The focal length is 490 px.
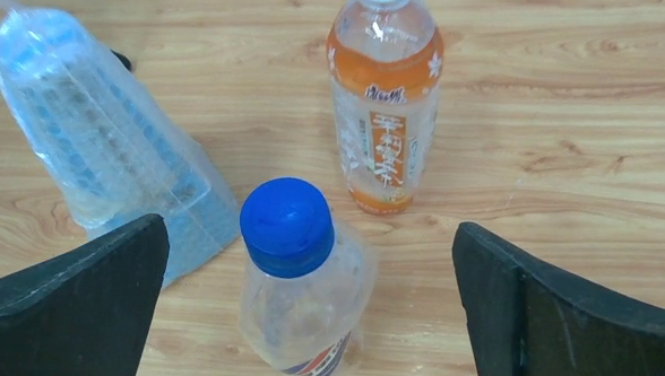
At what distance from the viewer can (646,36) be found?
18.03 inches

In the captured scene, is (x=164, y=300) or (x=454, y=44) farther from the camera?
(x=454, y=44)

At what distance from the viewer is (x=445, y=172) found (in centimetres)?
41.3

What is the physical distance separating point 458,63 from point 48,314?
1.423 ft

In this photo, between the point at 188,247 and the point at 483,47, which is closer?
the point at 188,247

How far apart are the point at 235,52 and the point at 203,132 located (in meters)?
0.10

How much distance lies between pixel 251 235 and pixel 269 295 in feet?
0.10

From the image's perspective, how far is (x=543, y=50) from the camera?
460 millimetres

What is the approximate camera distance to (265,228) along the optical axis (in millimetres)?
153

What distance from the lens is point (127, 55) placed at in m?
0.50

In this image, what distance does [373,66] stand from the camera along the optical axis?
25.0cm

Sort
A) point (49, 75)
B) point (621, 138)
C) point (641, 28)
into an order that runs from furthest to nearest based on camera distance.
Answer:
point (641, 28) → point (621, 138) → point (49, 75)

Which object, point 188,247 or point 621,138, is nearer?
point 188,247

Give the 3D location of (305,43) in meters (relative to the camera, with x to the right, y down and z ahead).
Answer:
(-0.027, -0.146, 0.484)

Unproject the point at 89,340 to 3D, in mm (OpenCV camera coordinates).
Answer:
(-52, 32, 103)

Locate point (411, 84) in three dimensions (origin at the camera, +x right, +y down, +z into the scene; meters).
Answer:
(0.042, -0.055, 0.255)

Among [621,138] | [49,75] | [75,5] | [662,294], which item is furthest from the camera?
[75,5]

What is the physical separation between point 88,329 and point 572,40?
0.49m

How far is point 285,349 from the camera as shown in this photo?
197 mm

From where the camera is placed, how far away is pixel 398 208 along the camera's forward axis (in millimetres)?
373

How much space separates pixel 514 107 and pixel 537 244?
12.8 centimetres

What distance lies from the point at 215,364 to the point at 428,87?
0.819 feet

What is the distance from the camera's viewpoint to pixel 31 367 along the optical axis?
8.4 centimetres
